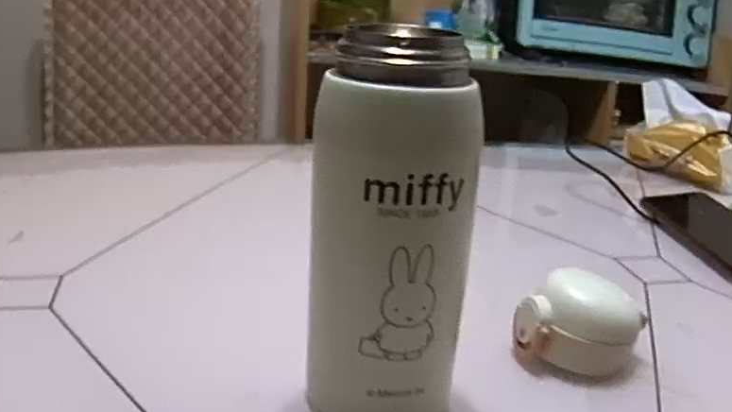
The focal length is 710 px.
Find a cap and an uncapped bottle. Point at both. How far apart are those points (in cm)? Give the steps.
Cap: pixel (580, 320), depth ≈ 33.8 cm
Uncapped bottle: pixel (393, 243), depth ≈ 26.1 cm
Gap in the image plane ≈ 11.1 cm
Depth gap = 33.8 - 26.1 = 7.7 cm
Straight-line distance = √(gap in the image plane² + depth gap²) = √(11.1² + 7.7²) = 13.5 cm
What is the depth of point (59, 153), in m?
0.736
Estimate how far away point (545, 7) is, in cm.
122.5
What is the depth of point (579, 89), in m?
1.282
